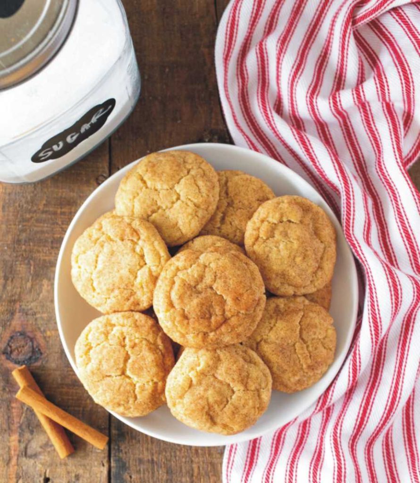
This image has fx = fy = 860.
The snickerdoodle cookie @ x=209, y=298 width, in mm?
77 mm
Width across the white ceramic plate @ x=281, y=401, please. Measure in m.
0.23 m
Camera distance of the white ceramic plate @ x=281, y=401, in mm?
644 mm
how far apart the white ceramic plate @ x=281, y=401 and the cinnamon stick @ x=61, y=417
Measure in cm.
17 cm
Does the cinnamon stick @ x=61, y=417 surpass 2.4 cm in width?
no
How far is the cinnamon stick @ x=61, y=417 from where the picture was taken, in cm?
68 cm
